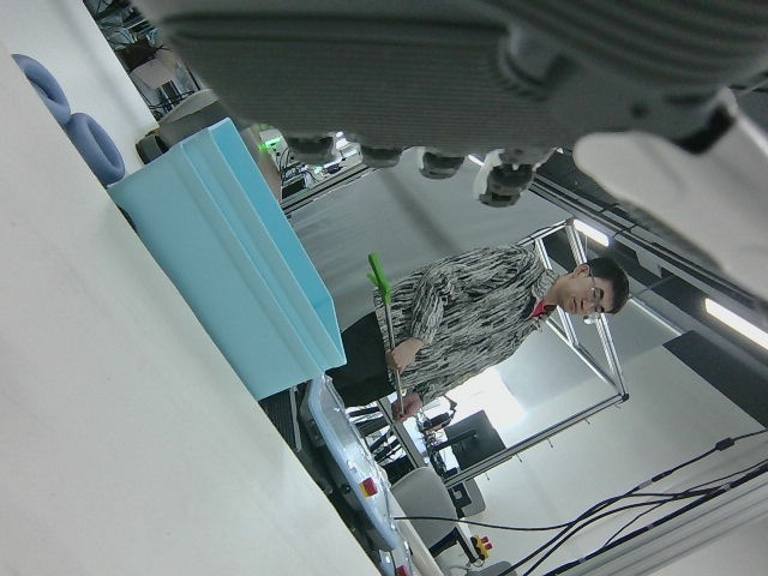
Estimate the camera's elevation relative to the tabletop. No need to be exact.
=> roughly 229 mm
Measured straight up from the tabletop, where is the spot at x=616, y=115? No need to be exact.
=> roughly 268 mm
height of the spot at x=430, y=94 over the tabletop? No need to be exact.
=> roughly 245 mm
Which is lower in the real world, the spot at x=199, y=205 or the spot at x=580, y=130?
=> the spot at x=199, y=205
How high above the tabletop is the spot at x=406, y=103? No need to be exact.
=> roughly 242 mm
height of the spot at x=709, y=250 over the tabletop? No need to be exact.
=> roughly 279 mm
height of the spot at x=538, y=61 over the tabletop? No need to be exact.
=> roughly 258 mm
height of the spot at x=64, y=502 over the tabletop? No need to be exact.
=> roughly 0 mm
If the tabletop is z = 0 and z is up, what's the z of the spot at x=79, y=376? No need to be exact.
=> roughly 0 mm
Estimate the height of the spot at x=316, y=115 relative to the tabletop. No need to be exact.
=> roughly 228 mm
